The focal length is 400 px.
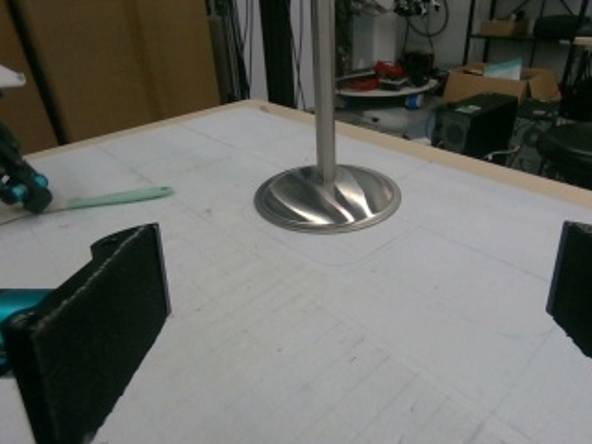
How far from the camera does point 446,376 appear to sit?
215mm

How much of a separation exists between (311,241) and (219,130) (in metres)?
0.348

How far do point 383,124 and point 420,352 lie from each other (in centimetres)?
251.4

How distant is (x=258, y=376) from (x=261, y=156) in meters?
0.341

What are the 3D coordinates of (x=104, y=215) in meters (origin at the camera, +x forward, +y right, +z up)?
(0.406, -0.189, 0.006)

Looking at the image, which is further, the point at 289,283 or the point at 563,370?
the point at 289,283

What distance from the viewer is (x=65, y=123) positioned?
5.093 ft

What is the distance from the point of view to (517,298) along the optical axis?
261 millimetres

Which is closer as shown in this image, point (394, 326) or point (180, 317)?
point (394, 326)

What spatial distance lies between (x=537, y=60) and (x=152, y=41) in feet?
8.307

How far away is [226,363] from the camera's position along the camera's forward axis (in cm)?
23.4

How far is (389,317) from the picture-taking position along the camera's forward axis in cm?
25.6

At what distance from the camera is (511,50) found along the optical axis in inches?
110.82

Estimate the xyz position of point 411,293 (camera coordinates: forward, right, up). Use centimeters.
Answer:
(27.5, 8.0, -4.9)

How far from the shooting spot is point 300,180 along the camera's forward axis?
1.379ft

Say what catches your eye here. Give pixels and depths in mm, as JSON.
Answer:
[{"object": "green stick", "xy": [111, 198], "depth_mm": 435}]

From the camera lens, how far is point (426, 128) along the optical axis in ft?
8.181

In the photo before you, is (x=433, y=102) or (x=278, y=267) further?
(x=433, y=102)
